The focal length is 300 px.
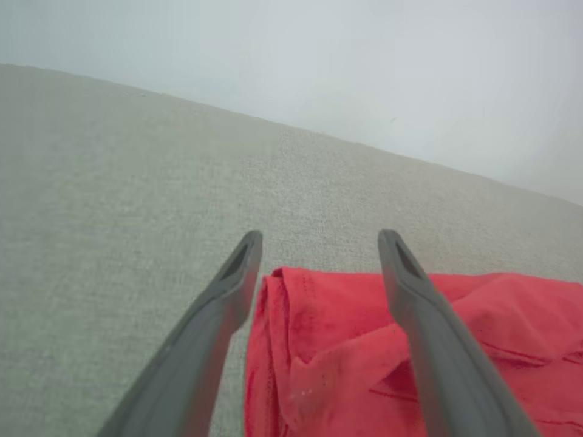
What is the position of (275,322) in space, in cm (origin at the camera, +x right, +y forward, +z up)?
(-0.8, 15.7, -5.6)

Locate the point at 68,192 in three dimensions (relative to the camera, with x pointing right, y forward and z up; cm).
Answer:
(-14.6, 20.3, 1.7)

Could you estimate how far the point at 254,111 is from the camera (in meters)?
0.542

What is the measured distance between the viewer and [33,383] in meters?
0.125

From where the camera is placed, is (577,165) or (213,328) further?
(577,165)

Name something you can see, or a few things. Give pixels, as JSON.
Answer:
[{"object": "garment", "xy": [322, 363]}]

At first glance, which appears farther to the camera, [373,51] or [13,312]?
[373,51]

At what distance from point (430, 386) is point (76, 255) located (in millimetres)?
187

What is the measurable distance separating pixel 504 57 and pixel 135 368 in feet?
2.175

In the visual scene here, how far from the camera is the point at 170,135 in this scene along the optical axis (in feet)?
0.929

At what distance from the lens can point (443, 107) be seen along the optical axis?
538 millimetres

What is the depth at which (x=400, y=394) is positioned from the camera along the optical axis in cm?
15.0

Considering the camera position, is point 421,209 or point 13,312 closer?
point 13,312

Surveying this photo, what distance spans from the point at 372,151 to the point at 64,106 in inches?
13.04

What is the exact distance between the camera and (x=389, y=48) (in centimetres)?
47.7

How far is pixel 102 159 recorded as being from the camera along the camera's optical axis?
23.4 centimetres

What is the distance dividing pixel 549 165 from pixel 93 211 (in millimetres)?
840

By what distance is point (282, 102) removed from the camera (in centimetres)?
53.2
